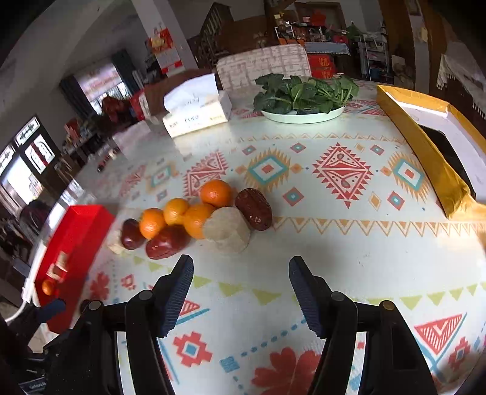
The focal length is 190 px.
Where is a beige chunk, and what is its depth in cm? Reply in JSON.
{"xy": [227, 229], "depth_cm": 14.3}
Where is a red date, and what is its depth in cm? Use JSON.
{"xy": [253, 209], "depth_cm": 15.6}
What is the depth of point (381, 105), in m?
0.246
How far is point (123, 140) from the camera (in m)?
0.607
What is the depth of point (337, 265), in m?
0.126
